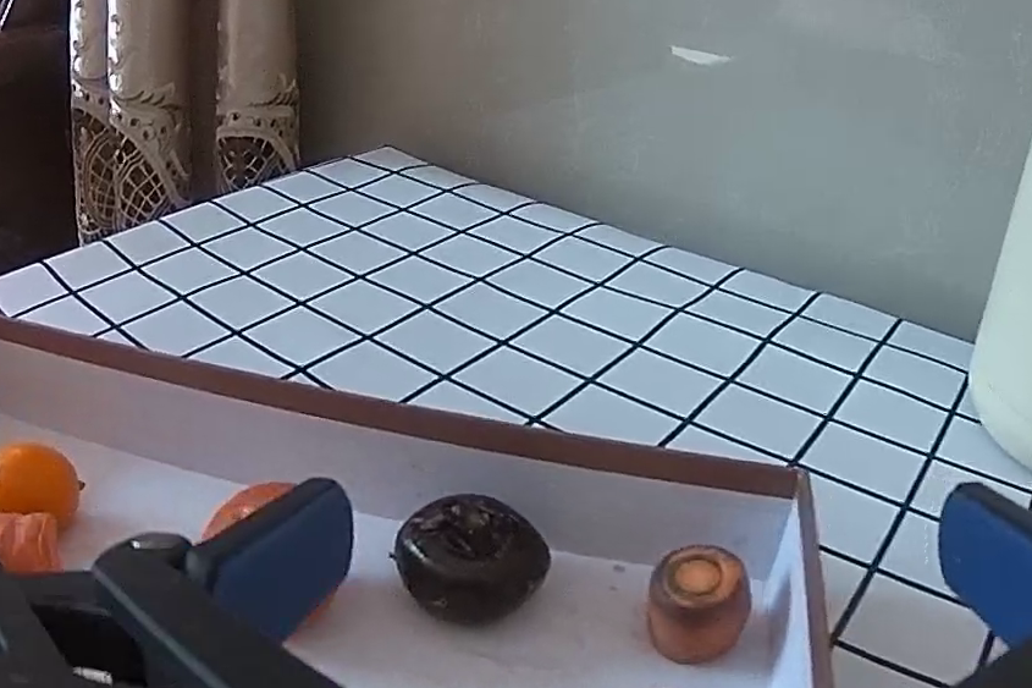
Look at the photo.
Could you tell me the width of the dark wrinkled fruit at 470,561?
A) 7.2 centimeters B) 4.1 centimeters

B

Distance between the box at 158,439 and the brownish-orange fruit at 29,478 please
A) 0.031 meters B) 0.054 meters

B

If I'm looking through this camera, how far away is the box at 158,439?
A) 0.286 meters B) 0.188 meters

A

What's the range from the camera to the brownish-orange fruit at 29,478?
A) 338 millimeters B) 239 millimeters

B

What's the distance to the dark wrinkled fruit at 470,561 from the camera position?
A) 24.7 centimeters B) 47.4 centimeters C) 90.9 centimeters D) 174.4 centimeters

A

